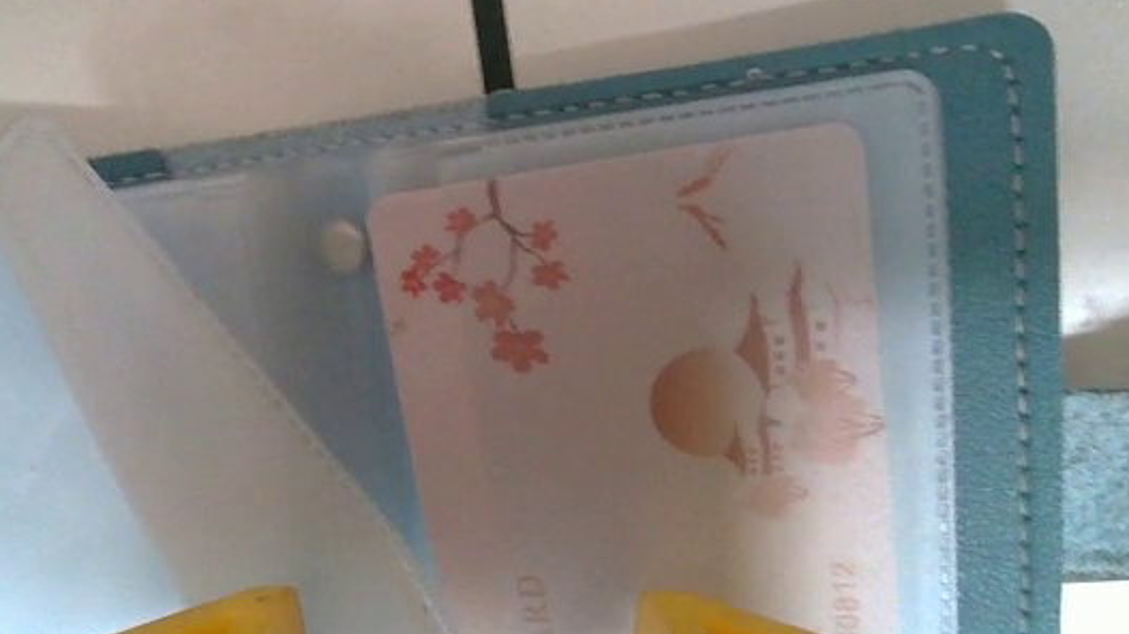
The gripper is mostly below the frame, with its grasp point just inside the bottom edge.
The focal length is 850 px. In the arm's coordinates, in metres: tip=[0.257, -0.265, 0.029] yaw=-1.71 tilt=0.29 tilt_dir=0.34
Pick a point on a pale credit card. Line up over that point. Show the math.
Pale credit card: pixel (637, 358)
Spot straight below the gripper: (479, 577)
Offset right in the image ≈ 0.017 m
Offset up in the image ≈ 0.029 m
Image right, in the arm's axes = (cos(yaw), sin(yaw)) = (cos(-1.71), sin(-1.71)) = (-0.139, -0.990)
Image up, in the arm's axes = (-sin(yaw), cos(yaw)) = (0.990, -0.139)
Move = offset right × image right + offset up × image up = 0.017 × (-0.139, -0.990) + 0.029 × (0.990, -0.139) = (0.026, -0.021) m
Goal = tip + move = (0.257, -0.265) + (0.026, -0.021) = (0.283, -0.286) m
Distance to move = √(0.026² + (-0.021)²) = 0.033 m
Lined up before the move (within 0.02 m)? 0.033 ≥ 0.02, so no
